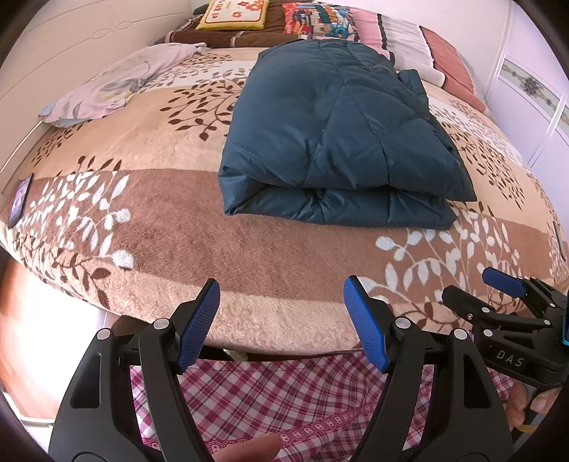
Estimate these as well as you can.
- Estimate the camera's range to the folded teal quilted puffer jacket at (330, 143). In millimeters, please. No need to be exact. Just the number.
= 148
- Work out how far the fuzzy beige leaf-patterned blanket at (160, 227) is from the camera's viewpoint. In millimeters, please. No need to be exact. Just the number.
= 200
- How far does pixel (145, 154) lie from the point of view of this shot, in millimeters? No need to be exact. Just the number.
= 252
